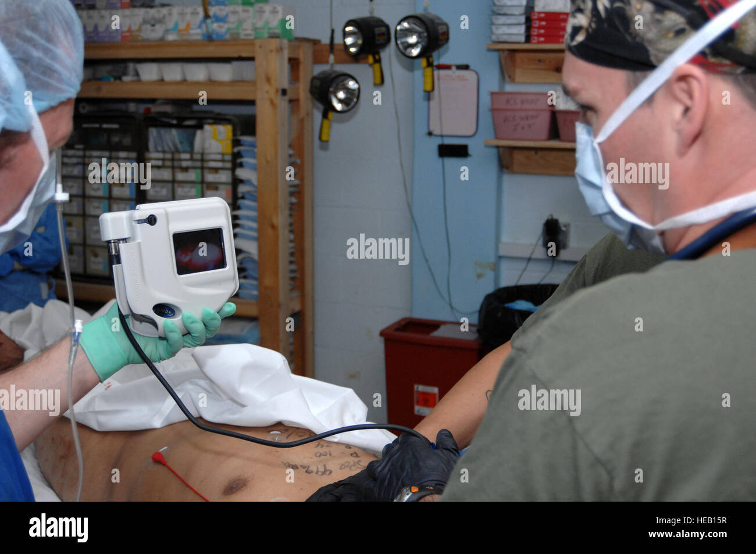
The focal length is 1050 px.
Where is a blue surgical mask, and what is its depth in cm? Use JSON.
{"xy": [597, 198], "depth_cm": 107.6}
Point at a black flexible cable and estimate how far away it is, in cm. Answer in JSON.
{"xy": [242, 435], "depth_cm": 126.5}
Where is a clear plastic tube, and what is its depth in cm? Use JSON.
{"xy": [73, 319], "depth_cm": 133.6}
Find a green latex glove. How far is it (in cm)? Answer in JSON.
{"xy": [156, 349], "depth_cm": 135.6}
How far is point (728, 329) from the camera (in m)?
0.864
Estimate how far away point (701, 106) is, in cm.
94.1
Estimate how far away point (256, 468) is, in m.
1.418
